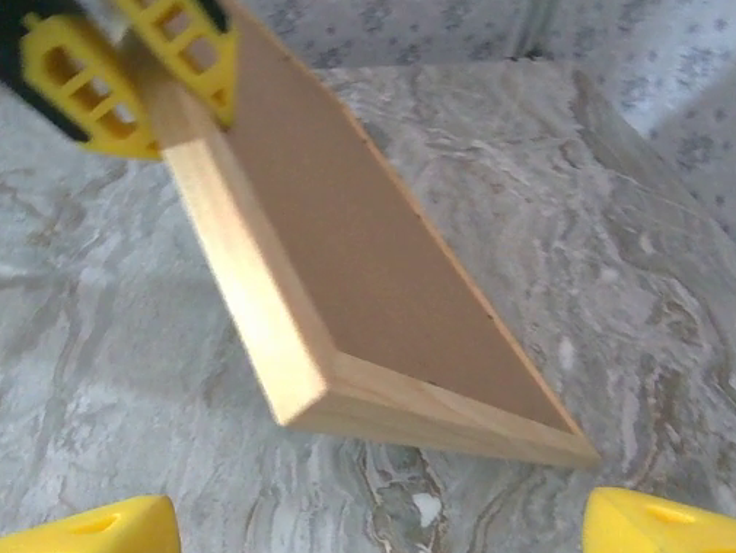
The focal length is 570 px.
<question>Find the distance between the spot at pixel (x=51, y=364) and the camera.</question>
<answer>15.6 inches</answer>
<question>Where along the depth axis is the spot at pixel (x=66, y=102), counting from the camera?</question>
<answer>7.1 inches</answer>
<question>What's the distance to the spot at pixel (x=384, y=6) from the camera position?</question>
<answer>28.8 inches</answer>
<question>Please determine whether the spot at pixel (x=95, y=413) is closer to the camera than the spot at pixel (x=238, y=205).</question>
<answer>no</answer>
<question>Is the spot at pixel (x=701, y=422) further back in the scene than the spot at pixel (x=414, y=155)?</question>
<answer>no</answer>
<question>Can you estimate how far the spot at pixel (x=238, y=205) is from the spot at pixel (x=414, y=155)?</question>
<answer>18.4 inches</answer>
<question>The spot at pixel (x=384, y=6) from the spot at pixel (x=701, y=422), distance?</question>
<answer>23.4 inches</answer>
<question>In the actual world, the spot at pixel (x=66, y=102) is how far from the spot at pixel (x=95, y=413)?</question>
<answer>10.3 inches</answer>
